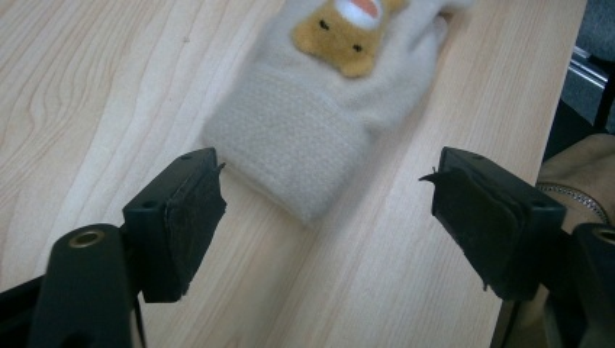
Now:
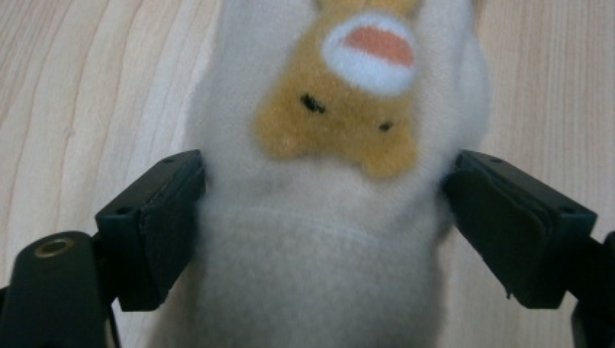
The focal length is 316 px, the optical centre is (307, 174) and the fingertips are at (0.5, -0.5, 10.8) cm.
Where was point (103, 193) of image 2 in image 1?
[199, 80]
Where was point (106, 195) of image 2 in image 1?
[201, 82]
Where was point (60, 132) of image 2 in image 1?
[180, 38]
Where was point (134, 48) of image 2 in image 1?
[234, 0]
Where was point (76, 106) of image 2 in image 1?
[193, 25]
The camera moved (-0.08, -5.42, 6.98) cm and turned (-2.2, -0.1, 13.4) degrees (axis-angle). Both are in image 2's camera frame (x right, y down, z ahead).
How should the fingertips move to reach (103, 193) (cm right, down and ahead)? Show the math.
Same point in image 1: (199, 80)
Lens distortion: small
Corrected for the turn = (199, 80) rotated by (2.2, 0.1, -13.4) degrees = (178, 95)
Disparity in y = 95 - 193 = -98 px
Pixels from centre = 95 - 174 = -79 px
Depth = (focal length * move down - pixels from centre * move ahead) / disparity = (316 * (-5.42) - (-79) * 6.98) / (-98) = (-1712.72 - (-551.42)) / (-98) = -1161.3 / (-98) = 11.8 cm
Right of the camera = (x - centre x) * depth / focal length = (103 - 307) * 11.8 / 316 = -7.6 cm
Down from the camera = (y - centre y) * depth / focal length = (193 - 174) * 11.8 / 316 = 0.7 cm
Offset = (right, down, depth) - fingertips = (-7.6, 0.7, 11.8) - (0.5, -0.5, 10.8) = (-8.1, 1.2, 1.0) cm
Is that point where the fingertips would close? no
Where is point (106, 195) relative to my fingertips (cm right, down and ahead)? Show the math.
Same point in image 1: (201, 82)
Lens distortion: small
Corrected for the turn = (201, 82) rotated by (2.2, 0.1, -13.4) degrees = (180, 96)
Disparity in y = 96 - 195 = -99 px
Pixels from centre = 96 - 174 = -78 px
Depth = (focal length * move down - pixels from centre * move ahead) / disparity = (316 * (-5.42) - (-78) * 6.98) / (-99) = (-1712.72 - (-544.44)) / (-99) = -1168.28 / (-99) = 11.8 cm
Right of the camera = (x - centre x) * depth / focal length = (106 - 307) * 11.8 / 316 = -7.5 cm
Down from the camera = (y - centre y) * depth / focal length = (195 - 174) * 11.8 / 316 = 0.8 cm
Offset = (right, down, depth) - fingertips = (-7.5, 0.8, 11.8) - (0.5, -0.5, 10.8) = (-8.0, 1.3, 1.0) cm
Is that point where the fingertips would close? no
